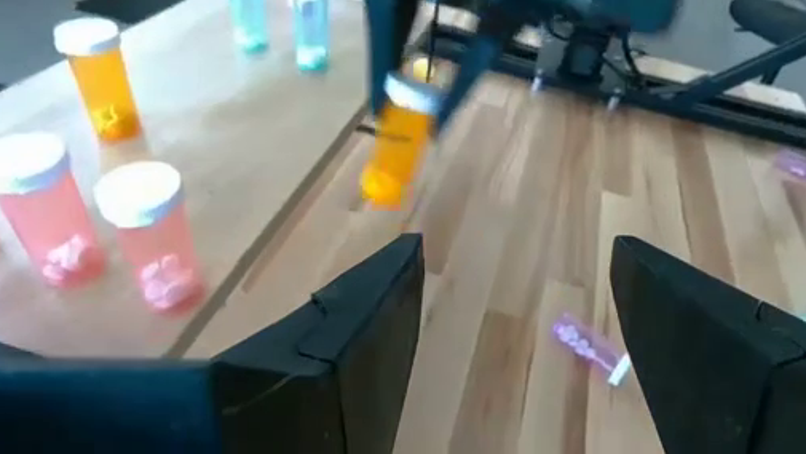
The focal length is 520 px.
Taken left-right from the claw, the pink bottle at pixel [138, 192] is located 133 mm left.
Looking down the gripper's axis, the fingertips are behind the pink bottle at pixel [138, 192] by 73 mm.
